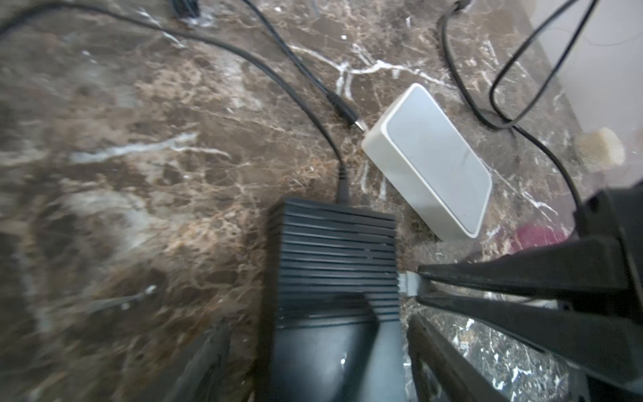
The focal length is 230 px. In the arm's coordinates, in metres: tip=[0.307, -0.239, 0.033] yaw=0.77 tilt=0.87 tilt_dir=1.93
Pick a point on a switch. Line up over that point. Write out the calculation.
Switch: at (334, 257)
Spot straight below the gripper: (316, 331)
Gap right in the image ≈ 0.007 m
Gap up in the image ≈ 0.028 m
Image right, in the arm's axes = (cos(yaw), sin(yaw)) = (cos(0.77), sin(0.77)) = (0.718, 0.696)
Image up, in the arm's axes = (-sin(yaw), cos(yaw)) = (-0.696, 0.718)
Move = gap right × image right + gap up × image up = 0.007 × (0.718, 0.696) + 0.028 × (-0.696, 0.718) = (-0.014, 0.025) m
Target = tip + move = (0.307, -0.239) + (-0.014, 0.025) = (0.293, -0.214) m
Distance to move = √((-0.014)² + 0.025²) = 0.029 m
Lined up before the move (within 0.02 m)? 0.029 ≥ 0.02, so no
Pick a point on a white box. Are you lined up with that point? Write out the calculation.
White box: at (431, 160)
Spot straight below the gripper: (316, 331)
Gap right in the image ≈ 0.090 m
Gap up in the image ≈ 0.094 m
Image right, in the arm's axes = (cos(yaw), sin(yaw)) = (cos(0.77), sin(0.77)) = (0.718, 0.696)
Image up, in the arm's axes = (-sin(yaw), cos(yaw)) = (-0.696, 0.718)
Move = gap right × image right + gap up × image up = 0.090 × (0.718, 0.696) + 0.094 × (-0.696, 0.718) = (-0.001, 0.130) m
Target = tip + move = (0.307, -0.239) + (-0.001, 0.130) = (0.306, -0.109) m
Distance to move = √((-0.001)² + 0.130²) = 0.130 m
Lined up (within 0.02 m)? 0.130 ≥ 0.02, so no
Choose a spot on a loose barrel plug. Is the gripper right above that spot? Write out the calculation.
Loose barrel plug: at (347, 115)
Spot straight below the gripper: (316, 331)
Gap right in the image ≈ 0.031 m
Gap up in the image ≈ 0.121 m
Image right, in the arm's axes = (cos(yaw), sin(yaw)) = (cos(0.77), sin(0.77)) = (0.718, 0.696)
Image up, in the arm's axes = (-sin(yaw), cos(yaw)) = (-0.696, 0.718)
Move = gap right × image right + gap up × image up = 0.031 × (0.718, 0.696) + 0.121 × (-0.696, 0.718) = (-0.062, 0.108) m
Target = tip + move = (0.307, -0.239) + (-0.062, 0.108) = (0.245, -0.131) m
Distance to move = √((-0.062)² + 0.108²) = 0.125 m
Lined up (within 0.02 m)? 0.125 ≥ 0.02, so no
